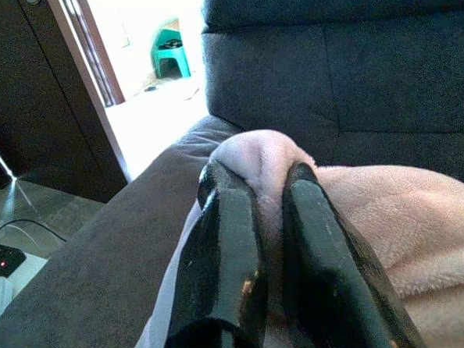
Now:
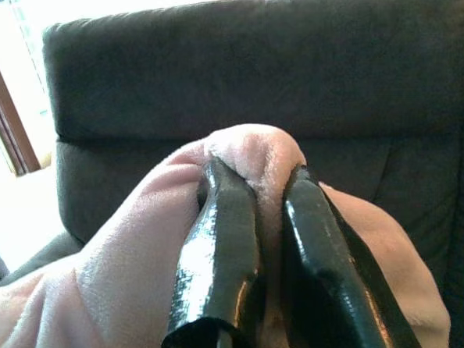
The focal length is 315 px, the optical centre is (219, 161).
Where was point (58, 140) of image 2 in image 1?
[206, 31]
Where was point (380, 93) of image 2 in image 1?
out of view
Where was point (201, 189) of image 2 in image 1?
on the gripper
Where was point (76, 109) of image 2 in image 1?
out of view
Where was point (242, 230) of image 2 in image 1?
on the gripper
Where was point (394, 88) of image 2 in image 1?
out of view
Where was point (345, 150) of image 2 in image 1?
out of view
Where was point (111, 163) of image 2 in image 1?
[260, 44]
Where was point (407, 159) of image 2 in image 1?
out of view
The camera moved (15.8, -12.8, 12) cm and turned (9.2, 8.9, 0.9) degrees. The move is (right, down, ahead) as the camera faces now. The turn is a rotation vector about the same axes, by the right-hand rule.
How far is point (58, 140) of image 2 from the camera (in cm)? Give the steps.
Match in image 1: (206, 31)
Lens distortion: small
Corrected for the turn = (206, 31) rotated by (-9.2, -8.9, -0.9) degrees = (157, 86)
Parallax in x = 157 - 58 = 99 px
Pixels from centre = 157 - 219 = -62 px
Depth = (focal length × move right - pixels from centre × move ahead) / parallax = (315 × 15.8 - (-62) × 12) / 99 = (4977 - (-744)) / 99 = 5721 / 99 = 57.8 cm
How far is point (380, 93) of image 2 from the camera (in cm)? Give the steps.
Match in image 1: out of view, so can't triangulate
Estimated depth ≈ 39.7 cm
